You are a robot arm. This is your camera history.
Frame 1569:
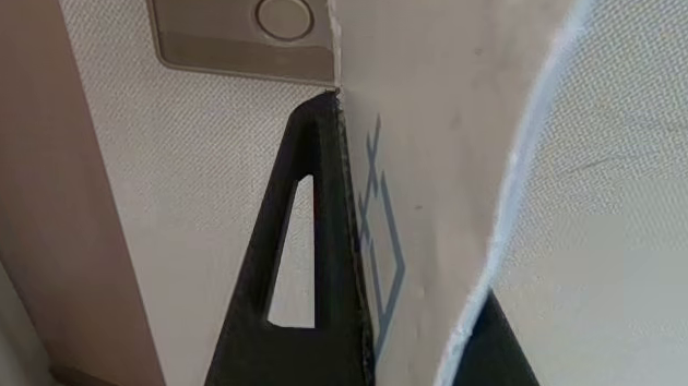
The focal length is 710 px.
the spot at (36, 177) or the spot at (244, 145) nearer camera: The spot at (244, 145).
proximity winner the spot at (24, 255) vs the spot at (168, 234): The spot at (168, 234).
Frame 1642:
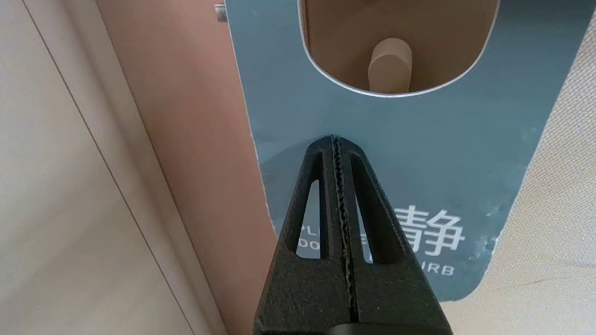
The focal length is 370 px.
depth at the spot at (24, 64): 419 mm.
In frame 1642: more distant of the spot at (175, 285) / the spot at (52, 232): The spot at (175, 285).
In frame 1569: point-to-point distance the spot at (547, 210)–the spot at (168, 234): 145 mm.
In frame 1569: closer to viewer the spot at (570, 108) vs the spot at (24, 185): The spot at (570, 108).
